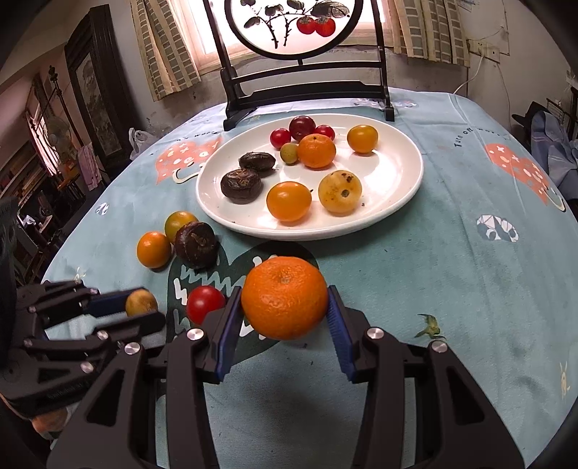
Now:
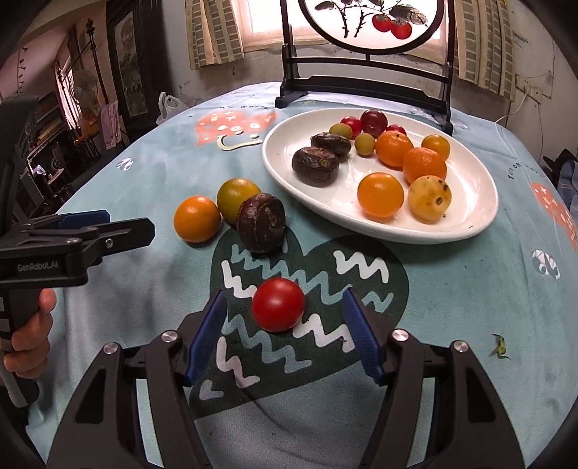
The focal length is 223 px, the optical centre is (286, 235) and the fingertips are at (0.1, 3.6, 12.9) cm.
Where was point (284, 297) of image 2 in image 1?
[205, 300]
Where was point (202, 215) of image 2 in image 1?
[154, 246]
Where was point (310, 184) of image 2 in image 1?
[237, 202]
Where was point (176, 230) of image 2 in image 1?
[140, 261]
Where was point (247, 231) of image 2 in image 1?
[181, 254]
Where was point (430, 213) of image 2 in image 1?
[338, 206]
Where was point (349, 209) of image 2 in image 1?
[267, 218]
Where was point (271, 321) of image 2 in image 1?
[198, 320]
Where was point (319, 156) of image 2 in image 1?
[239, 178]
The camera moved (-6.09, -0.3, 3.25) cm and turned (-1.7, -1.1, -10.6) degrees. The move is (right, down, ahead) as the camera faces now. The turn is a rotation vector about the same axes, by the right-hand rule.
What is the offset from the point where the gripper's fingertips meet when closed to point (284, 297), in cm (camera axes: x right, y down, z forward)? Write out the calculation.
In image 1: (205, 300)
Lens distortion: too large to triangulate
Estimated depth ≈ 11.3 cm
Right of the camera = (x - centre x) * depth / focal length = (284 - 286) * 11.3 / 223 = -0.1 cm
Down from the camera = (y - centre y) * depth / focal length = (297 - 235) * 11.3 / 223 = 3.1 cm
Offset = (right, down, depth) - fingertips = (-0.1, 3.1, 11.3) - (0.1, 3.6, 12.9) = (-0.2, -0.5, -1.6) cm
If I closed now, would that point be between the fingertips? yes
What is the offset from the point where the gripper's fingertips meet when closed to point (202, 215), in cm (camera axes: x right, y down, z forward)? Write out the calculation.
In image 1: (154, 246)
Lens distortion: too large to triangulate
Estimated depth ≈ 15.9 cm
Right of the camera ≈ -6.3 cm
Down from the camera ≈ -1.5 cm
Offset = (right, down, depth) - fingertips = (-6.3, -1.5, 15.9) - (0.1, 3.6, 12.9) = (-6.4, -5.1, 3.0) cm
If I closed now, would that point be between the fingertips? no
